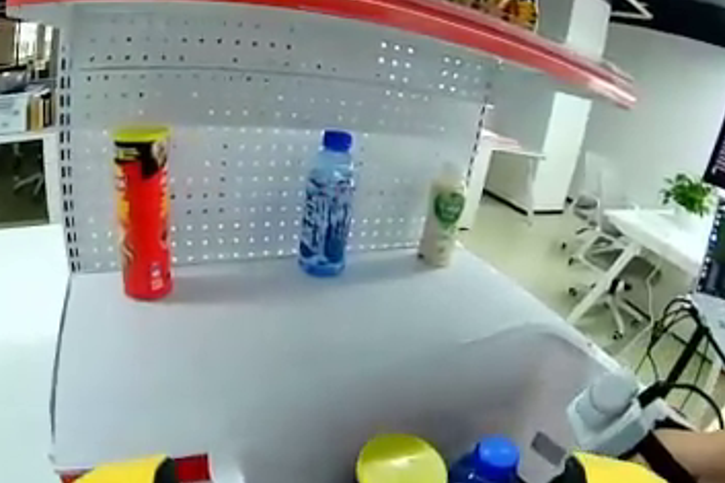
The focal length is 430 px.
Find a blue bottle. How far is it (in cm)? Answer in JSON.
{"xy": [329, 202], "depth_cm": 58.7}
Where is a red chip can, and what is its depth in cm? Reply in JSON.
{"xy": [142, 208], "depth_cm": 44.7}
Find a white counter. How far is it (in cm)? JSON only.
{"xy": [274, 354], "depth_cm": 46.3}
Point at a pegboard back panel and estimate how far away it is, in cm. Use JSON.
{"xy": [253, 126], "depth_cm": 58.4}
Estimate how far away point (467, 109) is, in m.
0.739
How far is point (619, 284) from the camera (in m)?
2.523
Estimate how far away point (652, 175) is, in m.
4.130
